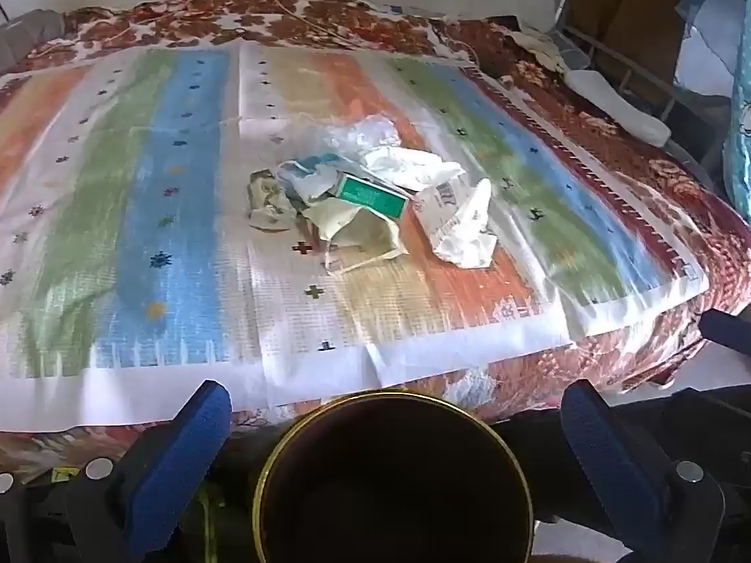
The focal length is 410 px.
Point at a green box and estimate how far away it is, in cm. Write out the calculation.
Position in the image: (374, 197)
Edge pixels: (336, 181), (404, 209)
Size in pixels = sqrt((404 - 336)^2 + (209 - 181)^2) = 74 px
True size: about 7.5 cm
Distance = focal length * true size / size in pixels = 410 * 7.5 / 74 = 41.6 cm
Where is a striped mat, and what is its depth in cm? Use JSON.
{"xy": [139, 207], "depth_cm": 39.3}
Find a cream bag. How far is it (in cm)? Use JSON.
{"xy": [357, 237], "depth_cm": 42.4}
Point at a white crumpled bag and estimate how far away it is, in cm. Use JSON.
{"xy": [463, 227], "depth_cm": 42.6}
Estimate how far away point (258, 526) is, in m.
0.258
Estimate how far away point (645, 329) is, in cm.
50.2
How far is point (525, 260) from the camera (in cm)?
48.0
